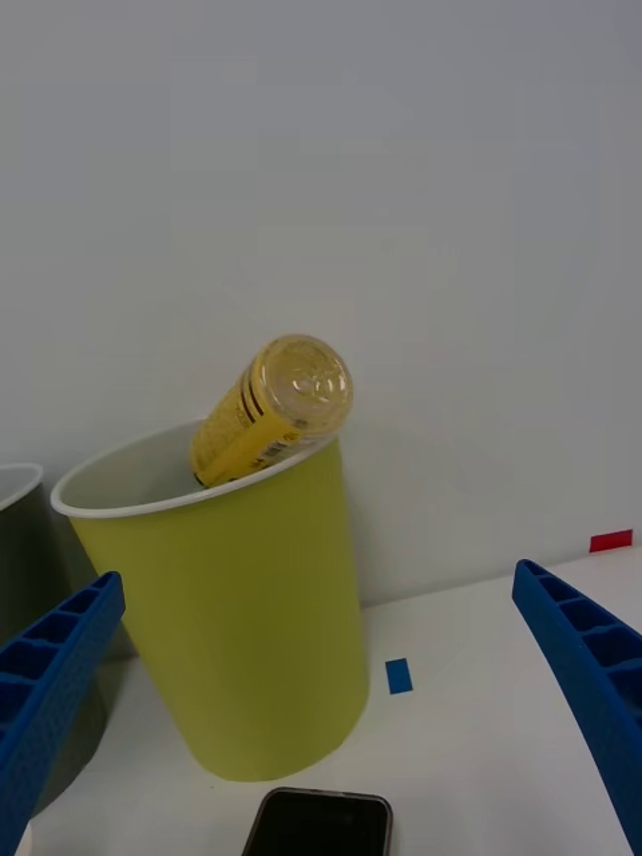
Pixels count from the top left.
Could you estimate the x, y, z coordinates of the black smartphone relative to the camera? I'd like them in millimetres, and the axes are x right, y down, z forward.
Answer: (-20, 226, 298)
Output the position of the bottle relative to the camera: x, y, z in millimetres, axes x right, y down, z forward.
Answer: (-17, -20, 292)
